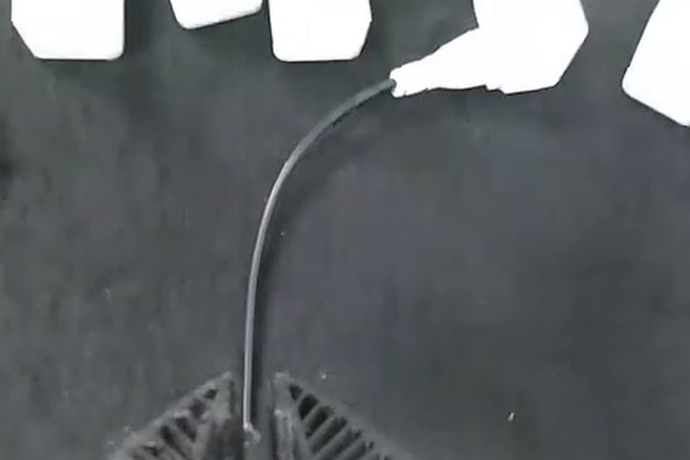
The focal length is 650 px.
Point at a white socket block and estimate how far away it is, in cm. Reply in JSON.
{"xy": [320, 15], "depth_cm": 20.2}
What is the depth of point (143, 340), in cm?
19.7
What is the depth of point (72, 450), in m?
0.190
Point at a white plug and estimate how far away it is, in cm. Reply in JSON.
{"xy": [527, 39], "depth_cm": 19.5}
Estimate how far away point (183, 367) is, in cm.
19.6
